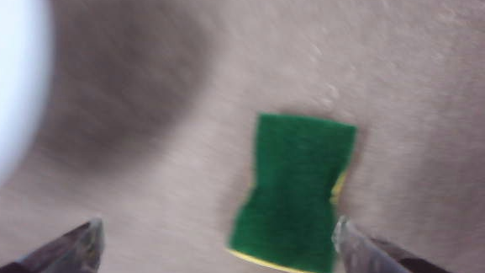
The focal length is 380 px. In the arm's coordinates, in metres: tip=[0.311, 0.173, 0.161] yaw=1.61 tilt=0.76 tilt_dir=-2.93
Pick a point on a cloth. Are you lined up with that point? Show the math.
Cloth: pixel (293, 194)
Spot straight below the gripper: (250, 263)
Gap right in the picture: about 0.030 m
Gap up in the picture: about 0.042 m
Picture right, in the arm's axes = (cos(yaw), sin(yaw)) = (cos(1.61), sin(1.61)) = (-0.039, 0.999)
Picture up, in the arm's axes = (-sin(yaw), cos(yaw)) = (-0.999, -0.039)
Move = gap right * picture right + gap up * picture up = 0.030 * (-0.039, 0.999) + 0.042 * (-0.999, -0.039) = (-0.043, 0.028) m
Goal = tip + move = (0.311, 0.173) + (-0.043, 0.028) = (0.268, 0.201) m
Distance to move = sqrt((-0.043)^2 + 0.028^2) = 0.051 m
Lined up (within 0.02 m)? 0.051 >= 0.02, so no
